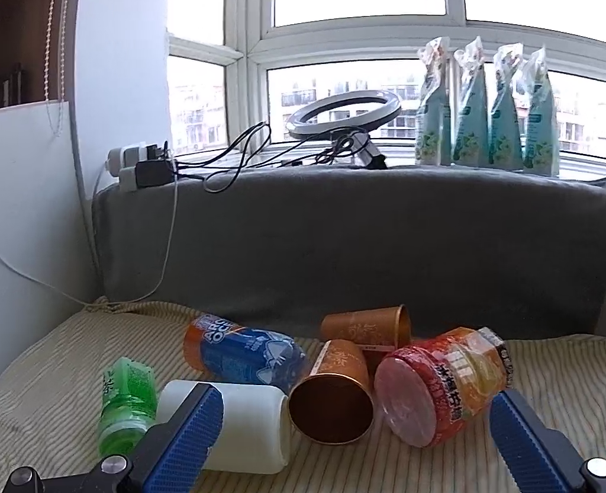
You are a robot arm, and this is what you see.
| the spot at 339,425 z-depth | 28.0 centimeters |
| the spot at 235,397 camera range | 24.8 centimeters |
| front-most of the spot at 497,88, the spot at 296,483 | the spot at 296,483 |
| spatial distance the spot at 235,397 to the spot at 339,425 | 9.6 centimeters |
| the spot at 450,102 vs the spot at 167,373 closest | the spot at 167,373 |
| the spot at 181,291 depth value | 54.9 centimeters |
